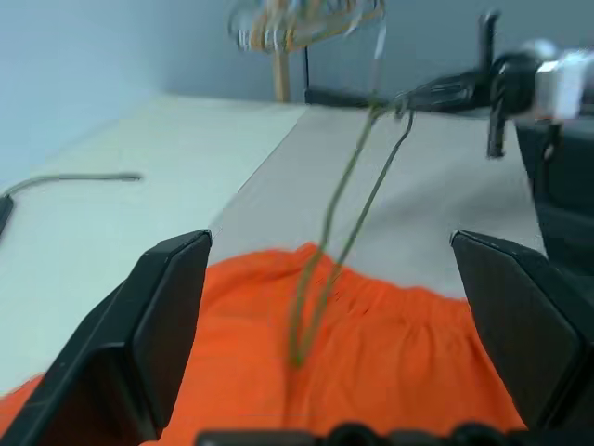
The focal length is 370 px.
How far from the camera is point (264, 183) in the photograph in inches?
21.30

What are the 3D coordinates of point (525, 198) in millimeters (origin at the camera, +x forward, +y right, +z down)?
(468, 300, -34)

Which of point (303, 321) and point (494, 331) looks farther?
point (303, 321)

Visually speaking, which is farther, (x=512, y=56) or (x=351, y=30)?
(x=351, y=30)

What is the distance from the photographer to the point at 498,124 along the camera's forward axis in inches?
12.30

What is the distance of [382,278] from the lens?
1.235ft

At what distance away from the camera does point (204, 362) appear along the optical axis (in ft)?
0.940

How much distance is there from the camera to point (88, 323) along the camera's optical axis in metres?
0.064

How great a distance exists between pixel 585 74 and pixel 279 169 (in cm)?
38.4

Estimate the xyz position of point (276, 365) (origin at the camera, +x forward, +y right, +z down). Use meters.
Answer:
(0.272, -0.014, 0.105)

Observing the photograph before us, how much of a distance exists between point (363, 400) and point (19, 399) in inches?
9.95

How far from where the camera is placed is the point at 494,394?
0.256 m

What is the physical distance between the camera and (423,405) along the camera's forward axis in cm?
25.5

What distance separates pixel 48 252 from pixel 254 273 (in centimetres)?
26.6

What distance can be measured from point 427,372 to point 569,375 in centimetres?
23.6

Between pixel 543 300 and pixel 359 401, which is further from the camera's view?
pixel 359 401

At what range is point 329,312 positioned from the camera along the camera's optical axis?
321 millimetres

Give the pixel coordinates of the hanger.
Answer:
(360, 147)
